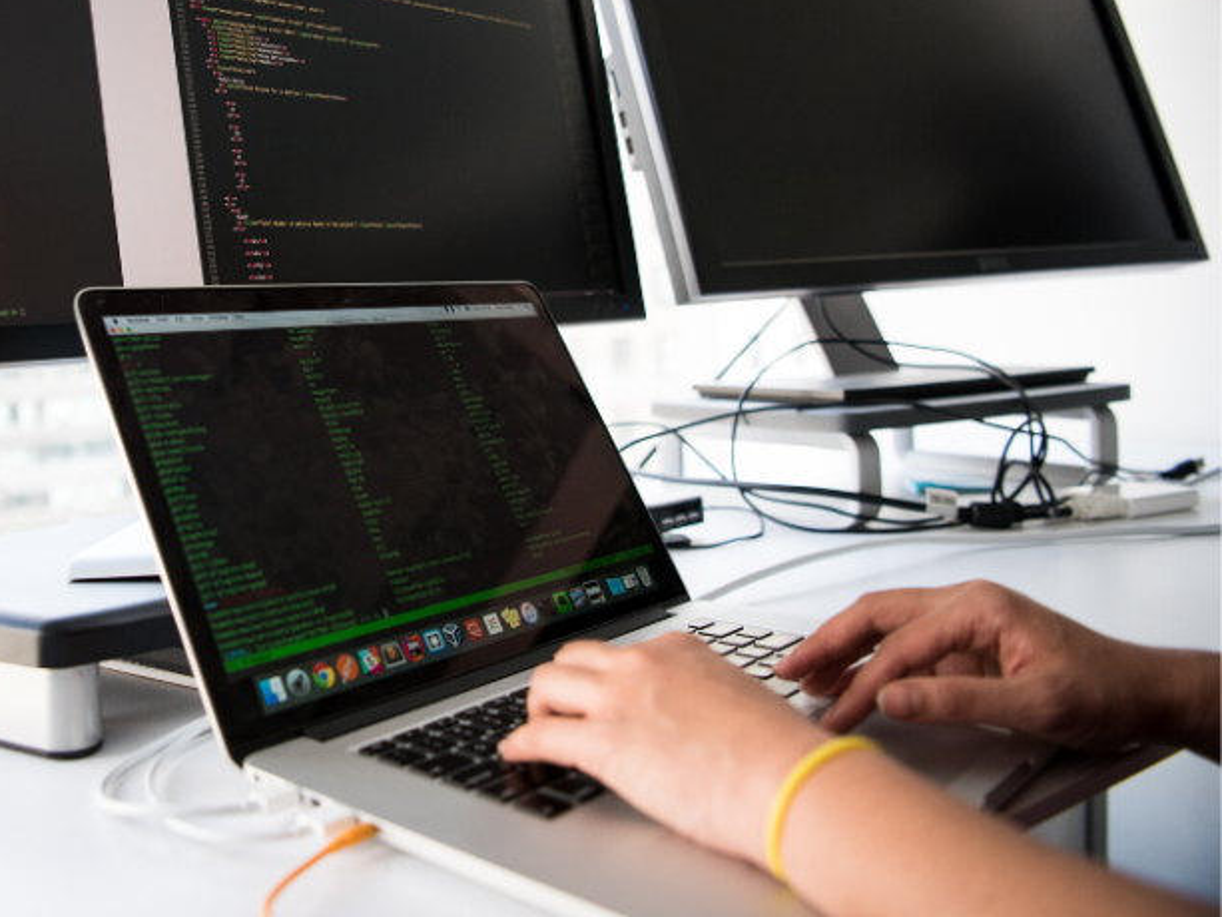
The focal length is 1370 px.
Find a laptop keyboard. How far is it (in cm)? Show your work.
Position in the image: (503, 714)
Endpoints: (375, 758), (798, 638)
Span in pixels = √((798 - 375)² + (758 - 638)²) = 440 px
Physical span ≈ 20.1 cm
Distance = focal length · physical span / span in pixels = 1370 · 20.1 / 440 = 62.6 cm
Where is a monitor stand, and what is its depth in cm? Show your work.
Position in the image: (880, 367)
Endpoints: (696, 387), (1091, 371)
Span in pixels = √((1091 - 696)² + (387 - 371)²) = 395 px
Physical span ≈ 35.7 cm
Distance = focal length · physical span / span in pixels = 1370 · 35.7 / 395 = 123.8 cm
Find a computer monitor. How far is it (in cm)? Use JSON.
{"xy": [868, 74], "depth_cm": 120.5}
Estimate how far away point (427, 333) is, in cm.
78.9
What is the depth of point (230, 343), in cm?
71.2
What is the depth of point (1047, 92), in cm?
130.7
